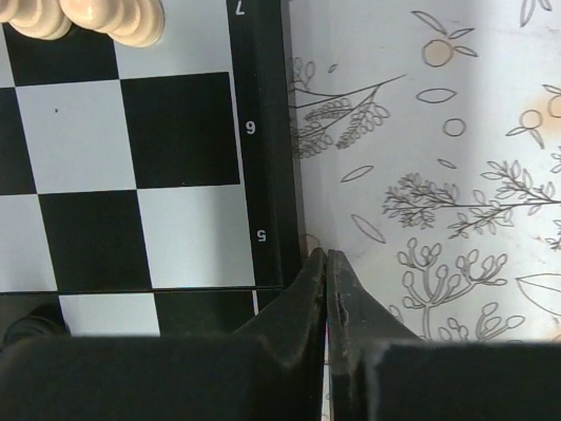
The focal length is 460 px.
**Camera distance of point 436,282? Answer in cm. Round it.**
15cm

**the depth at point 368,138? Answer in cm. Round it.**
14cm

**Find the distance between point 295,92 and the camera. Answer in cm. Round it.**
14cm

